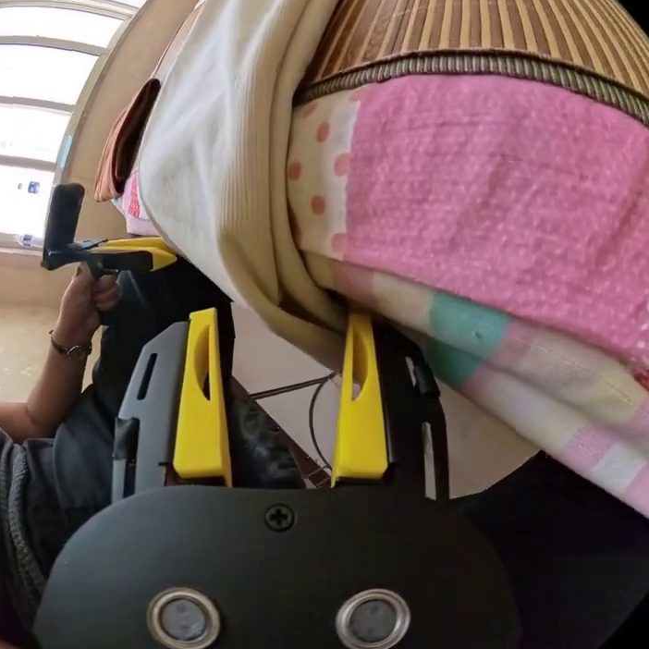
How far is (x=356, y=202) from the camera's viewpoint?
3.41 inches

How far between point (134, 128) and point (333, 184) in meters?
0.748

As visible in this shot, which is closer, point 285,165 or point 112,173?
point 285,165

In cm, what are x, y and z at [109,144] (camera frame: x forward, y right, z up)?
(50.3, -64.9, 57.5)

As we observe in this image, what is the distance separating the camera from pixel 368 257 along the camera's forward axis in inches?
3.52

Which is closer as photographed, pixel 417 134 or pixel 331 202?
pixel 417 134

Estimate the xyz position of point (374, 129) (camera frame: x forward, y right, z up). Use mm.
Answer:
(73, 20, 65)

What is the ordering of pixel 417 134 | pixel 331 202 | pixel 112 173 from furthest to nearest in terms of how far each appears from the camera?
pixel 112 173, pixel 331 202, pixel 417 134

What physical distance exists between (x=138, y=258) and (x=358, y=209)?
0.248 meters

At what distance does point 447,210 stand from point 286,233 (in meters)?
0.065

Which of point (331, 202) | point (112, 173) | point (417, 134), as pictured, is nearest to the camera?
point (417, 134)

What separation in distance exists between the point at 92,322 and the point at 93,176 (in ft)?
4.323

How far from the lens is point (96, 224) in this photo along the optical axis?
3.255 feet

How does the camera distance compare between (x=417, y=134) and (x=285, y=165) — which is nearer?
(x=417, y=134)

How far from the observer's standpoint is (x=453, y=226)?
6.8cm

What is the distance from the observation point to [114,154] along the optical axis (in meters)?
0.419

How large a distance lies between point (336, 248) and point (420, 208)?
3.6cm

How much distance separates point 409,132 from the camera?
6.7 cm

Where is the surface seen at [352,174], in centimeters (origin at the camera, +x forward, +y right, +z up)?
(8.3, 1.2, 5.3)

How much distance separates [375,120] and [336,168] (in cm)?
2.3

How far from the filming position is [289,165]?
9.9cm

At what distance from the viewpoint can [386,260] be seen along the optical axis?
0.085 metres

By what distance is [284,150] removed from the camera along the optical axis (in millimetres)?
95
